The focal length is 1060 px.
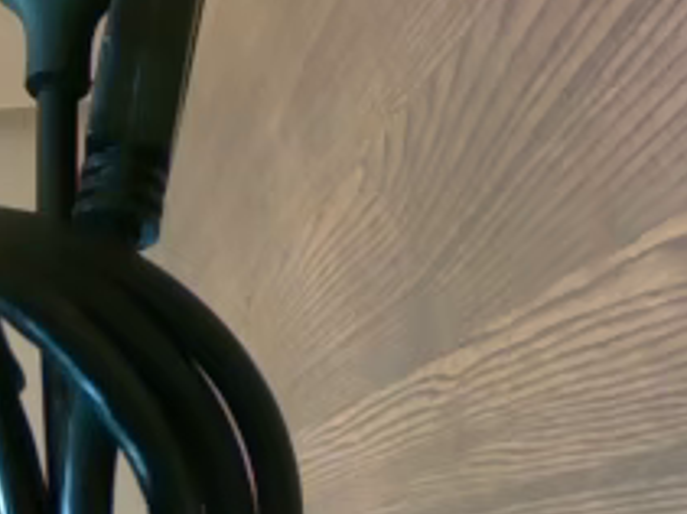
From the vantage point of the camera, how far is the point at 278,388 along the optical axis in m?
0.815

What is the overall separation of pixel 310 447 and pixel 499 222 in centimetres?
32.1

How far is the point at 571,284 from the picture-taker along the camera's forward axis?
449mm

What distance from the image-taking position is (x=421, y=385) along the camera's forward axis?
0.584 meters

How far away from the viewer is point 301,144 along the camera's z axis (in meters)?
0.703

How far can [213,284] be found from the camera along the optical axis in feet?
3.119

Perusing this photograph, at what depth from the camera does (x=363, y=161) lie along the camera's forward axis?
61.4cm

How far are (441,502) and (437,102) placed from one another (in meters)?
0.208

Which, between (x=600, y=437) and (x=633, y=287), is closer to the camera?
(x=633, y=287)

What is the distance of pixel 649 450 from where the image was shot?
1.367 feet

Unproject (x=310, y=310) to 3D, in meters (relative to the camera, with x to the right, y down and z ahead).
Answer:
(-0.024, 0.036, 0.724)

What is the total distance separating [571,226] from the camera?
444mm

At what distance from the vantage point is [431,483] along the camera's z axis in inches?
23.10

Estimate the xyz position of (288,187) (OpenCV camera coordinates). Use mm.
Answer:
(-40, -47, 733)

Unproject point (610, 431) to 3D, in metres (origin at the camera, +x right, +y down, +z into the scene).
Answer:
(0.099, 0.068, 0.436)

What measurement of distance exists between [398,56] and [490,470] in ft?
0.683

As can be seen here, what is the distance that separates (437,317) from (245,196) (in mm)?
303

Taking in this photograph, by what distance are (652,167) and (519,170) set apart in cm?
8.3

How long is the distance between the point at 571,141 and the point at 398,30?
0.489 ft
